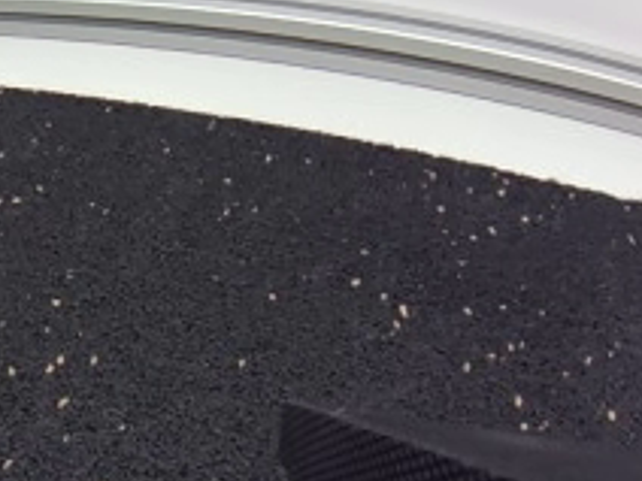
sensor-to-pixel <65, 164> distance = 390 millimetres
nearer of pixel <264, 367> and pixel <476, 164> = pixel <264, 367>
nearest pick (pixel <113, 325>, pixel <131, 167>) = pixel <113, 325>
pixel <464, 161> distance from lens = 404 millimetres
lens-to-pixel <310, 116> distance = 445 millimetres
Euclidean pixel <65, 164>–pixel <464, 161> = 240 millimetres
